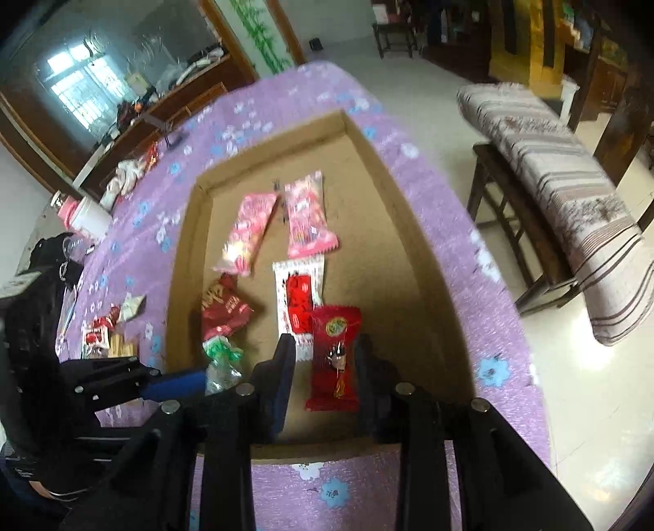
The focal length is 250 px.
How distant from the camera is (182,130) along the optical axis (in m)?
0.530

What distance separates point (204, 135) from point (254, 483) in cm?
56.0

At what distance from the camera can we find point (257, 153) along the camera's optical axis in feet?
0.883

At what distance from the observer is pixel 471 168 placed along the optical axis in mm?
1064

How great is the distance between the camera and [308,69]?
17.84 inches

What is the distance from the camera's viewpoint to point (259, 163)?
28.1 centimetres

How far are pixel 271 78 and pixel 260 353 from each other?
25.98 inches

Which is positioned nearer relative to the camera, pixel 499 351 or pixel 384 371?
pixel 384 371

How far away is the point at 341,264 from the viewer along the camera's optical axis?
0.629 ft

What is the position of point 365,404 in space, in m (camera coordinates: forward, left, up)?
(0.080, -0.014, -0.046)

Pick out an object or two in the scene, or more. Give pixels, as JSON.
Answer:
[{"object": "striped cushion", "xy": [564, 196]}]

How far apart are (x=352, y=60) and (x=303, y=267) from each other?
131.12 inches

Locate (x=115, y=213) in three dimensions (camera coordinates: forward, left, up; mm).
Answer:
(465, 540, 158)

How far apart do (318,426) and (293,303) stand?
3.42 inches

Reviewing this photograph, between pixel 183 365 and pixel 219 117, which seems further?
pixel 219 117

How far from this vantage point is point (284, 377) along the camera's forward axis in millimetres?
92

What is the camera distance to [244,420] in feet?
0.214

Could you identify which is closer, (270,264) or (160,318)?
(270,264)
